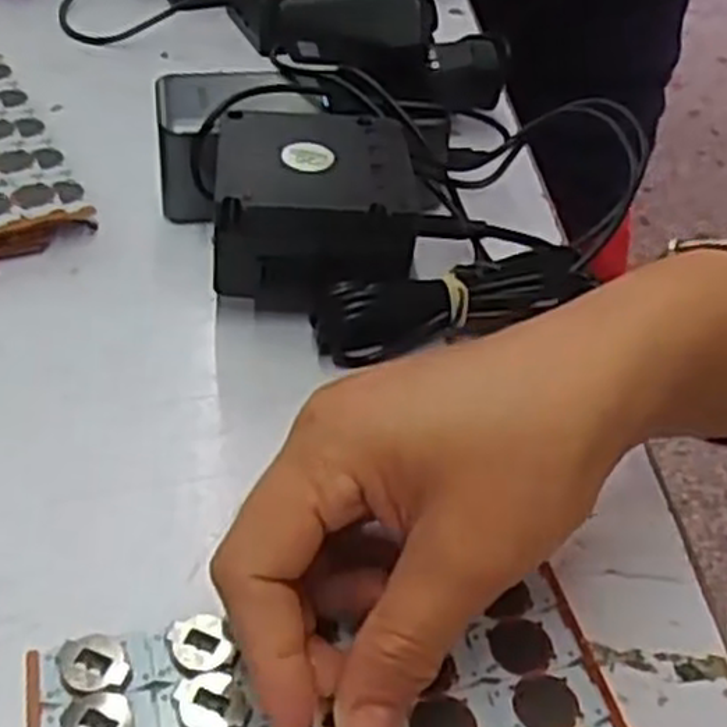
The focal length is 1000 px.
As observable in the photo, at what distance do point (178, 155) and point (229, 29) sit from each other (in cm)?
21.1

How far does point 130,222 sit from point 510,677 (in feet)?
0.846

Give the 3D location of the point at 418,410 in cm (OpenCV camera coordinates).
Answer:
(1.4, 1.2, 25.8)

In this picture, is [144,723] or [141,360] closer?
[144,723]

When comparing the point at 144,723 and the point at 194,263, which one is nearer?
the point at 144,723

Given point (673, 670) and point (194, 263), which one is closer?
point (673, 670)

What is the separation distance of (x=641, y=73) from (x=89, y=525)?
719 mm

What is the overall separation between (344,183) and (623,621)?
18.2 centimetres

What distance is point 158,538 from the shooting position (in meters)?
0.322

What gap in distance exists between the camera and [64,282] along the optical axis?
412 mm

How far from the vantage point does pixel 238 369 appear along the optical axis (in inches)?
15.05

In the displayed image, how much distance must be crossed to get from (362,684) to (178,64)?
1.361ft

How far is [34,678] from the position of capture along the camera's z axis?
28.0cm

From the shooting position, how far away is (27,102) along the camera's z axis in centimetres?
48.4

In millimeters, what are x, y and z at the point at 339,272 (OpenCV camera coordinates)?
(-10, -35, 377)

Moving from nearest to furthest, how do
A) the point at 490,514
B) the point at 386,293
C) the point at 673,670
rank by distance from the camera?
the point at 490,514
the point at 673,670
the point at 386,293

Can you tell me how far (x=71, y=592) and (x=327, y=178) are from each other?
173 millimetres

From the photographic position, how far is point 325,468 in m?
0.254

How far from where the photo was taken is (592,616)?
0.309 metres

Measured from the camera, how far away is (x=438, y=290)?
0.380m

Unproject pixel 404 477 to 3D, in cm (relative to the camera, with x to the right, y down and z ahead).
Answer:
(1.0, 2.8, 25.4)

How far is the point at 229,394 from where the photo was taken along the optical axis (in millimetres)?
372

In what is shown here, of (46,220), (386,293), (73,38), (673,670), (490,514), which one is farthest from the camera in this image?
(73,38)
